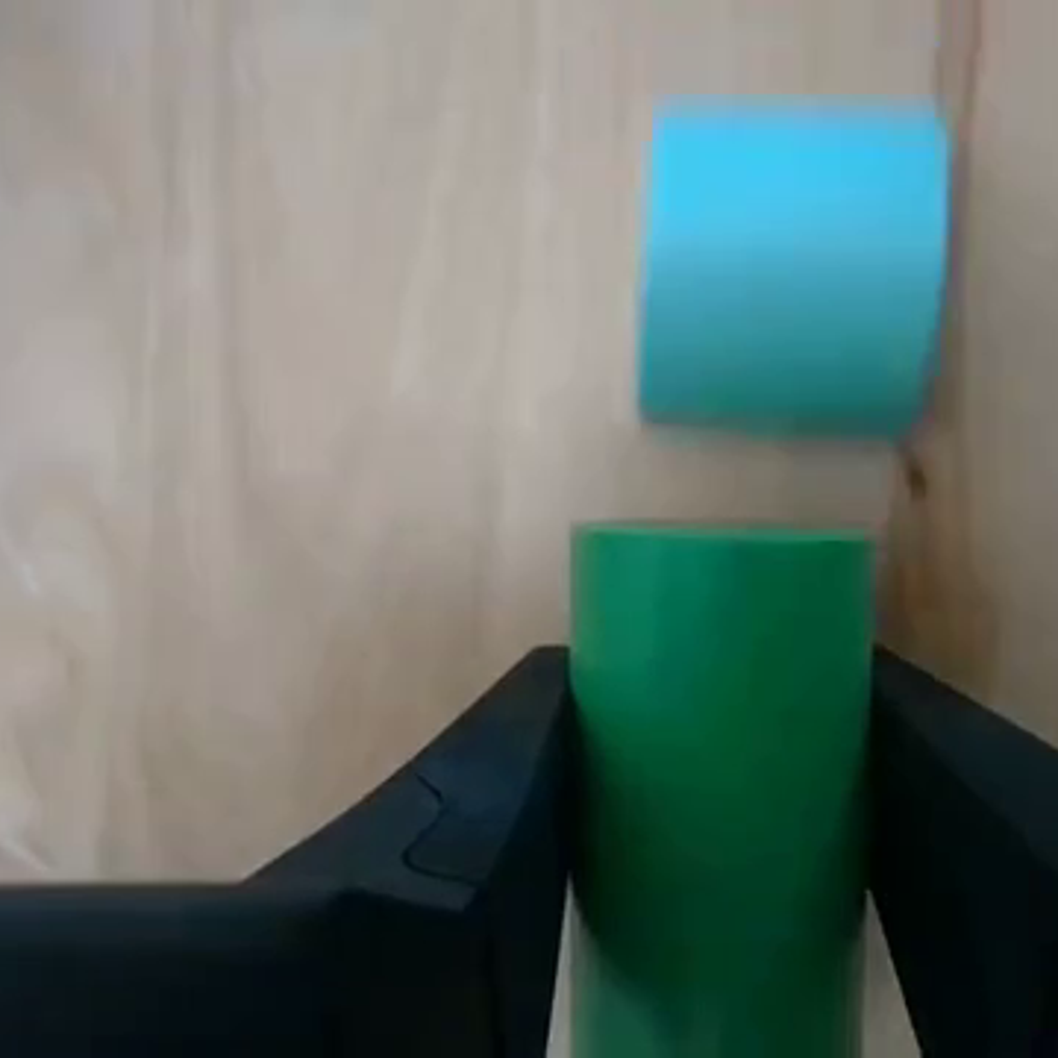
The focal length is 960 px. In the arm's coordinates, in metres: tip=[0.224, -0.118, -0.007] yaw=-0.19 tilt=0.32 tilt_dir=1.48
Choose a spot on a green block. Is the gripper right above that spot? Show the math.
Green block: at (727, 733)
Going straight down, the gripper lands at: (701, 703)
Error right in the picture ≈ 0.000 m
Error up in the picture ≈ 0.003 m
Picture right, in the arm's axes = (cos(yaw), sin(yaw)) = (cos(-0.19), sin(-0.19)) = (0.982, -0.189)
Picture up, in the arm's axes = (-sin(yaw), cos(yaw)) = (0.189, 0.982)
Move = error right · picture right + error up · picture up = 0.000 · (0.982, -0.189) + 0.003 · (0.189, 0.982) = (0.001, 0.003) m
Target = tip + move = (0.224, -0.118) + (0.001, 0.003) = (0.225, -0.115) m
Distance to move = √(0.001² + 0.003²) = 0.003 m
Lined up (within 0.02 m)? 0.003 < 0.02, so yes
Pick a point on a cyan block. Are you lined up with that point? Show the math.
Cyan block: at (797, 265)
Going straight down, the gripper lands at: (701, 703)
Error right in the picture ≈ 0.009 m
Error up in the picture ≈ 0.045 m
Picture right, in the arm's axes = (cos(yaw), sin(yaw)) = (cos(-0.19), sin(-0.19)) = (0.982, -0.189)
Picture up, in the arm's axes = (-sin(yaw), cos(yaw)) = (0.189, 0.982)
Move = error right · picture right + error up · picture up = 0.009 · (0.982, -0.189) + 0.045 · (0.189, 0.982) = (0.017, 0.042) m
Target = tip + move = (0.224, -0.118) + (0.017, 0.042) = (0.241, -0.076) m
Distance to move = √(0.017² + 0.042²) = 0.045 m
Lined up (within 0.02 m)? 0.045 ≥ 0.02, so no
